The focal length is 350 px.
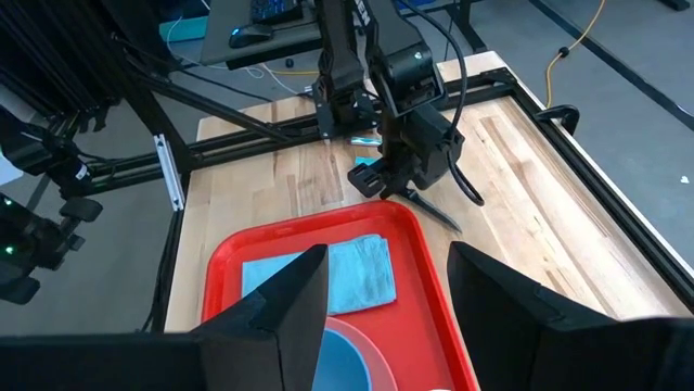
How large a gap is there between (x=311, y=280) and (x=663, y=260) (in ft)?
1.938

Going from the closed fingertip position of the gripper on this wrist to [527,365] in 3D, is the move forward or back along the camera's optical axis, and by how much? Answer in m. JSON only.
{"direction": "back", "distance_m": 0.045}

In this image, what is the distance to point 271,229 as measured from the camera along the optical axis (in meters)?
0.613

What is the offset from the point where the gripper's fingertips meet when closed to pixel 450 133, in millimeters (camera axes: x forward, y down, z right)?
(328, -95, 109)

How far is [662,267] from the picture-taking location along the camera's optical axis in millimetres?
474

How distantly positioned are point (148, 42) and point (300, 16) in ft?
7.319

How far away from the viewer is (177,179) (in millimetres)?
702

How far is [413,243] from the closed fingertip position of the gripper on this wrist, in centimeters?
46.2

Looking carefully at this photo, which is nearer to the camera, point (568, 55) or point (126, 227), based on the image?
point (126, 227)

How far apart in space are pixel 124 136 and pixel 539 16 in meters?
3.069

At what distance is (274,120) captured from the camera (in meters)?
0.834

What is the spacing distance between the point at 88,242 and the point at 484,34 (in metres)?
2.784

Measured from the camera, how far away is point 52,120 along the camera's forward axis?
8.399 ft

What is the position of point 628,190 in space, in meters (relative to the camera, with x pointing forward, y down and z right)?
(1.536, -0.018, 1.207)

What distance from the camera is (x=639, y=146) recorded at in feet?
5.523

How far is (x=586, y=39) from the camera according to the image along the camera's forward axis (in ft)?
7.527

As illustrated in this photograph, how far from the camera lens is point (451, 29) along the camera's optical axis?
8.555 feet

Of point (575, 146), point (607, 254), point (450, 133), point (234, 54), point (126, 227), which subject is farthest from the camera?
point (126, 227)

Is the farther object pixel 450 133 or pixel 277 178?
pixel 277 178

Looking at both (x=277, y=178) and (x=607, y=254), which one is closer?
(x=607, y=254)

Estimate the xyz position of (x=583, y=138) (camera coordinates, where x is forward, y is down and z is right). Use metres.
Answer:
(1.765, -0.284, 1.159)

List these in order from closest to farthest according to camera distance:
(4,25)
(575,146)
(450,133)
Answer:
(450,133), (575,146), (4,25)

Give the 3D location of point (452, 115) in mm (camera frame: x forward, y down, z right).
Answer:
(751, -168, 210)

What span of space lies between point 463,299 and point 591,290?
1.633ft

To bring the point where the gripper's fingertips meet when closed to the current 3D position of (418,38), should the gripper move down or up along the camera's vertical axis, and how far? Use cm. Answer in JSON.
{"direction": "up", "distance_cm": 21.2}

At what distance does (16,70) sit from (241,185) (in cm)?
249.8

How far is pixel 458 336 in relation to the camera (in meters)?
0.465
